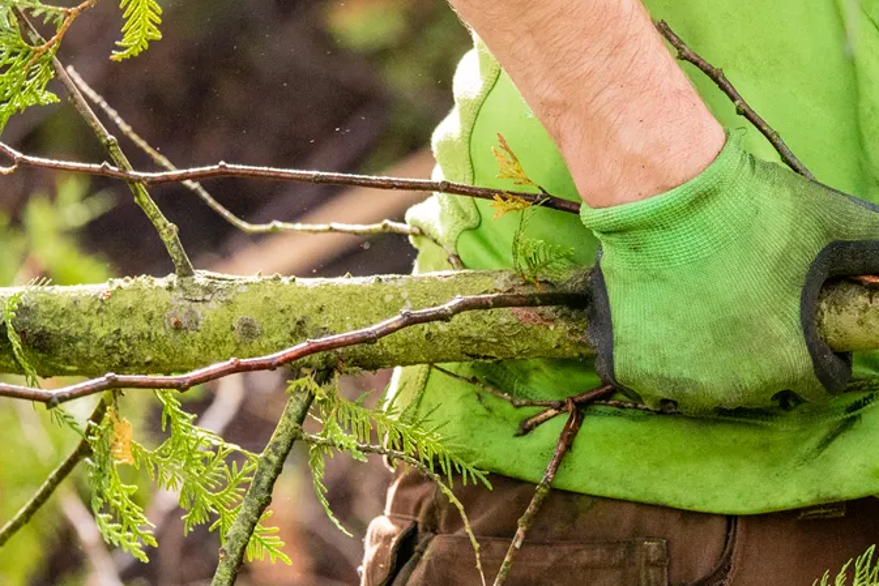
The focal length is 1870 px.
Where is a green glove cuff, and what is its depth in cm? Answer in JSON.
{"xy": [677, 215], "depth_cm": 75.8}
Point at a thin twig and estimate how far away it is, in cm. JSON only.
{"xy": [180, 174], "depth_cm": 85.3}
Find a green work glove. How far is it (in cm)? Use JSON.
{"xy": [743, 282], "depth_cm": 76.1}
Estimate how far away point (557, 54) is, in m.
0.746
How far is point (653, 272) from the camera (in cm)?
77.0
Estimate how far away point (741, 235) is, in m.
0.762
